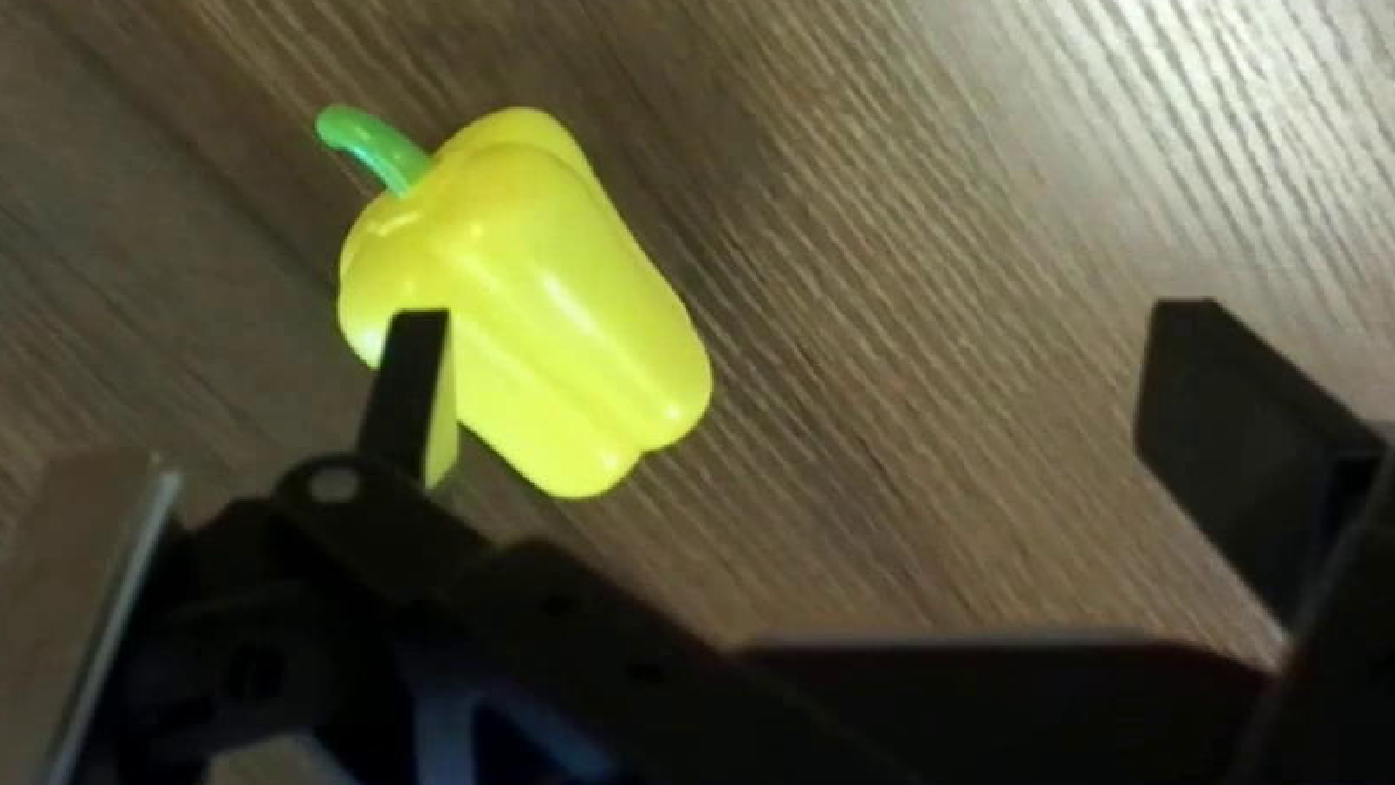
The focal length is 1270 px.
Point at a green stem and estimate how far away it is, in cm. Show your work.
Position in the image: (354, 130)
Endpoints: (322, 109), (419, 179)
Apparent span = √((419 − 322)² + (179 − 109)²) = 120 px
Real span ≈ 1.9 cm
Depth = focal length × real span / apparent span = 1270 × 1.9 / 120 = 20.1 cm
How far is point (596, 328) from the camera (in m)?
0.185
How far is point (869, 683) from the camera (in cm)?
9.1
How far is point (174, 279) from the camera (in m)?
0.225
